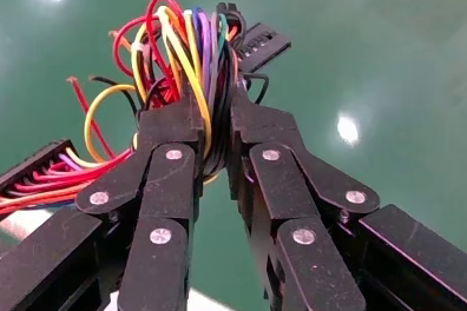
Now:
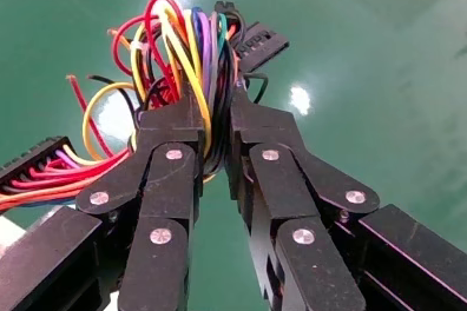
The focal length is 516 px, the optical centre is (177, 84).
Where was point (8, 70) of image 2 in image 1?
[53, 126]
